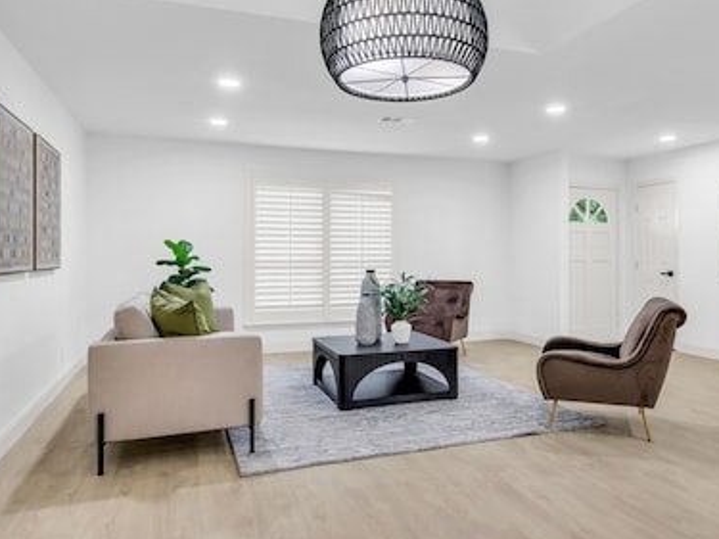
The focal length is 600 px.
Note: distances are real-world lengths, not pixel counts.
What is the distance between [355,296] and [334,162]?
1.64 meters

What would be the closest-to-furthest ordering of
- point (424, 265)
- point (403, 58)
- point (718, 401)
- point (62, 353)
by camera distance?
point (403, 58)
point (718, 401)
point (62, 353)
point (424, 265)

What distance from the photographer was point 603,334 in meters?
7.60

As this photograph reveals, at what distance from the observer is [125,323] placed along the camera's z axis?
3442 millimetres

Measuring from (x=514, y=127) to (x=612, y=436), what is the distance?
3.17 meters

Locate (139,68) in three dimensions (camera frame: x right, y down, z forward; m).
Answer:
(-1.47, -1.36, 4.14)

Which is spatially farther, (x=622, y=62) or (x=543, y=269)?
(x=543, y=269)

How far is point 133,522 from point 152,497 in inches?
10.4

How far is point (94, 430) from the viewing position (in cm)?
327

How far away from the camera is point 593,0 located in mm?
3156

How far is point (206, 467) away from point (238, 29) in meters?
2.42

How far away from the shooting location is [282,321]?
23.1 feet

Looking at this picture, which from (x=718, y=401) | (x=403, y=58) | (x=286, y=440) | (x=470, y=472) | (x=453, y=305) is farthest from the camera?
(x=453, y=305)

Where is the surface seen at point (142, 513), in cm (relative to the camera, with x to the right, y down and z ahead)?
(-95, 108, 281)

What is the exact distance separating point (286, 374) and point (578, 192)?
14.3 ft

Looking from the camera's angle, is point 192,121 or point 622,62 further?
point 192,121

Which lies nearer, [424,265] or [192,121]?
[192,121]

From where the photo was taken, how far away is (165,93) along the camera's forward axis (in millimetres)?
4774

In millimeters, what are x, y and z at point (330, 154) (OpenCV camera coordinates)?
(-323, -1387, 7217)

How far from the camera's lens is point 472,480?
307 centimetres

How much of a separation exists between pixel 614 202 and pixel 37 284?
6493mm

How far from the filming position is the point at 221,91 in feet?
15.4

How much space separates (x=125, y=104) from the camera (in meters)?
5.19
